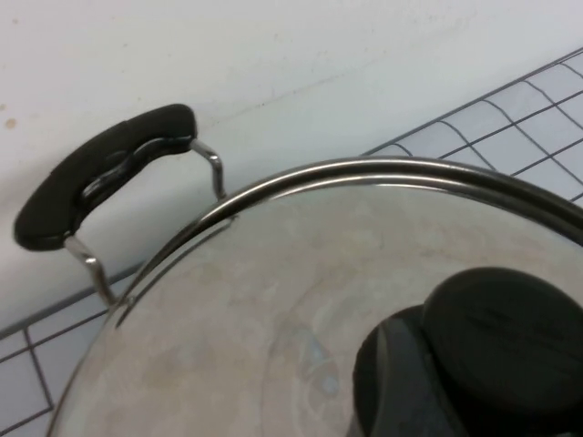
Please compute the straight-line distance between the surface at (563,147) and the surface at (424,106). 14.6 cm
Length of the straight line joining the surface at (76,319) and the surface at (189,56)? 21.4 cm
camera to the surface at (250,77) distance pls 36.5 cm
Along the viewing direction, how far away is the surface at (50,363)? 39.0 cm
